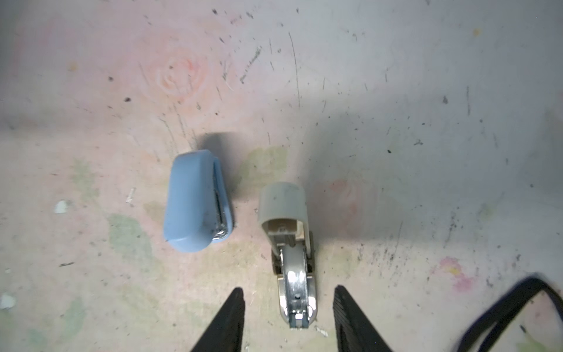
[request] how far between the blue stapler seen at (192, 201) and the beige stapler seen at (283, 207)
Options: 66 millimetres | 99 millimetres | 44 millimetres | 147 millimetres
[reply] 66 millimetres
[request] Length of the straight line joining pixel (112, 121) and pixel (171, 192)?
Options: 178 millimetres | 92 millimetres | 345 millimetres | 669 millimetres
[reply] 92 millimetres
[request] How much distance separates the camera from the blue stapler seen at (192, 201)?
Options: 118 millimetres | 68 millimetres
[reply] 118 millimetres
[request] How far into the scene is the beige stapler seen at (283, 207), counting from the camera?
Options: 270 millimetres | 148 millimetres | 81 millimetres | 44 millimetres
[reply] 81 millimetres
[request] i need the depth for pixel (171, 192)
Options: 121 millimetres | 176 millimetres | 83 millimetres | 256 millimetres
[reply] 121 millimetres
